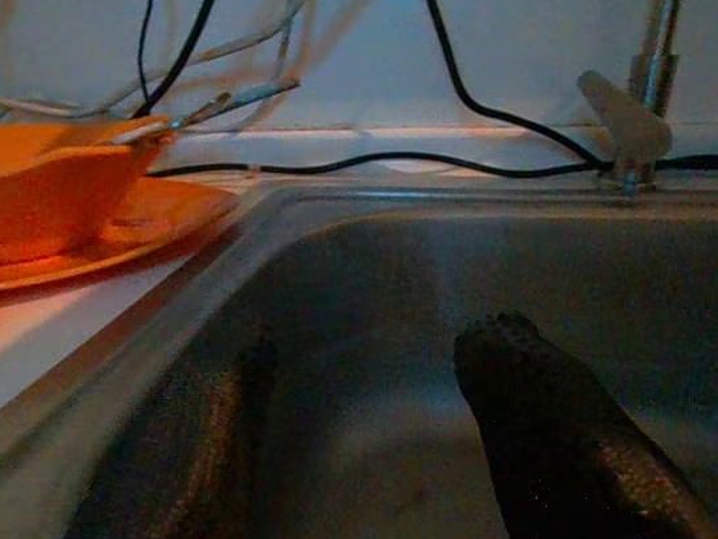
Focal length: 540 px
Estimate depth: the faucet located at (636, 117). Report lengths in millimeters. Somewhere near 329 mm.
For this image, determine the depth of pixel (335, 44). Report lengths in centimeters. Around 42.3 cm.
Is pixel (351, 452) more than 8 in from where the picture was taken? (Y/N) Y.
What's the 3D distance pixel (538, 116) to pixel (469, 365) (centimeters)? Estimated: 36.2 cm.
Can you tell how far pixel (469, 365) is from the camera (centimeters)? Estimated at 9.8 cm.
